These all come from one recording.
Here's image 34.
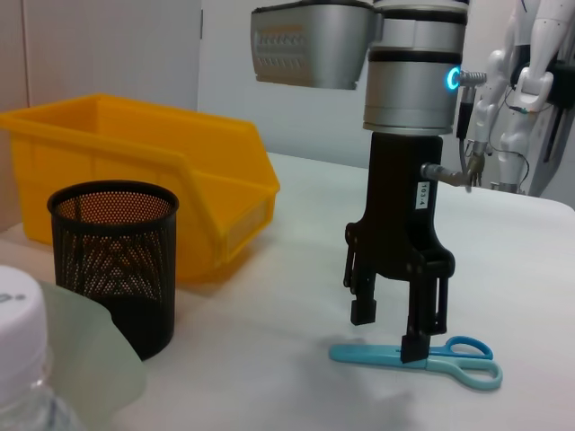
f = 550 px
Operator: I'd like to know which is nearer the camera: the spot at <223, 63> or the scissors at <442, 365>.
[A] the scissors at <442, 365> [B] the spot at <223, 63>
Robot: A
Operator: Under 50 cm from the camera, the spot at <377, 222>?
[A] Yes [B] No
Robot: A
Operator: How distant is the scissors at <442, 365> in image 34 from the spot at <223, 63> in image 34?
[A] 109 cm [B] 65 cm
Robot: B
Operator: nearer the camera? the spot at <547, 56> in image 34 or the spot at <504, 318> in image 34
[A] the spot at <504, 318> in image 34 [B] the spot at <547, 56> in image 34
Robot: A
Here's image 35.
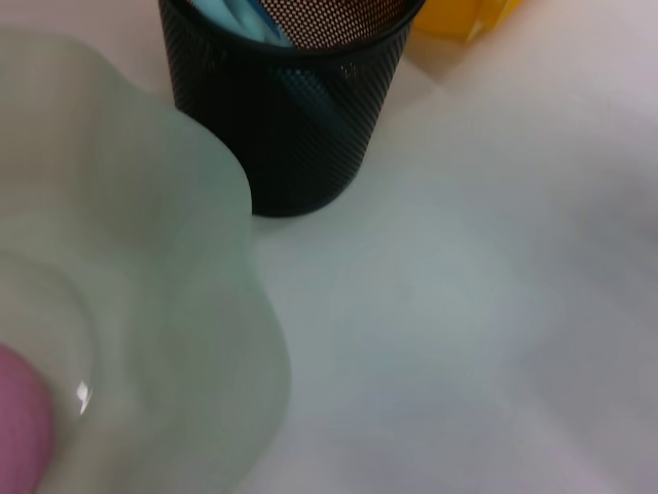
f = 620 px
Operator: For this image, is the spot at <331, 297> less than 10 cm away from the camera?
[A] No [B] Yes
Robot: A
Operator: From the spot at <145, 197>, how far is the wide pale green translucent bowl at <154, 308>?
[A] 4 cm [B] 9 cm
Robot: A
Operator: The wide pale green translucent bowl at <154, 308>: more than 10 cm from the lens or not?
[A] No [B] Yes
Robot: B
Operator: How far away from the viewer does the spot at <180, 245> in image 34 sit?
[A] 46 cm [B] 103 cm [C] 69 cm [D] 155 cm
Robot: A
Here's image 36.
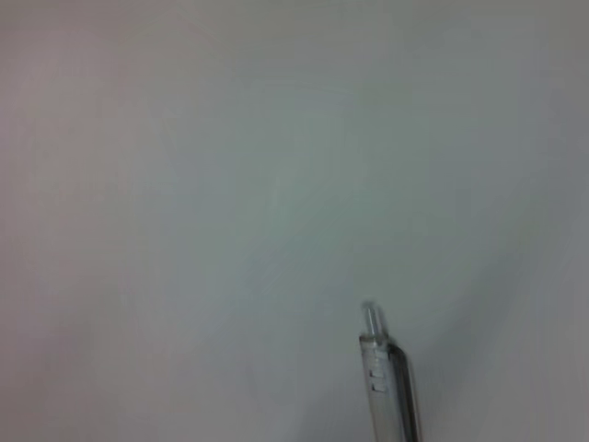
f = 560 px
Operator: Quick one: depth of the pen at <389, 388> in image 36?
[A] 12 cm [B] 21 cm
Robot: B
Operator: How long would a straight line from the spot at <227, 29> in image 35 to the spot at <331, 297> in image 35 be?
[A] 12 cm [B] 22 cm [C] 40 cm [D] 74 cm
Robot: A
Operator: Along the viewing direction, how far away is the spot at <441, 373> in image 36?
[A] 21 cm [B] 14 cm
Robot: A
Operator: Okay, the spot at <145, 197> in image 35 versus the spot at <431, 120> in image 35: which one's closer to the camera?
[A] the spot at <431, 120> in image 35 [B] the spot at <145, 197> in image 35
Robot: B
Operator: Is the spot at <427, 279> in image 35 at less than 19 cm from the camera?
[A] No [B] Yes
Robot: A
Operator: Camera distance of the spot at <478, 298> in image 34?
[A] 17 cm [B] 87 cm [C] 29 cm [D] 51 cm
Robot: D
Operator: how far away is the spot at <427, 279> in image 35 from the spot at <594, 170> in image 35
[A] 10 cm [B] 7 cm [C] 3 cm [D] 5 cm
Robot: A
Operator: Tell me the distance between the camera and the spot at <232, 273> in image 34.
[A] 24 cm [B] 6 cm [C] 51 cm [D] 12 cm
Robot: C
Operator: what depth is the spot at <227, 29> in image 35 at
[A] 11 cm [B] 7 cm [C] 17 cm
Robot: C
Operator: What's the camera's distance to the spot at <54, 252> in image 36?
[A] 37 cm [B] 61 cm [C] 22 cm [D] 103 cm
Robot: C
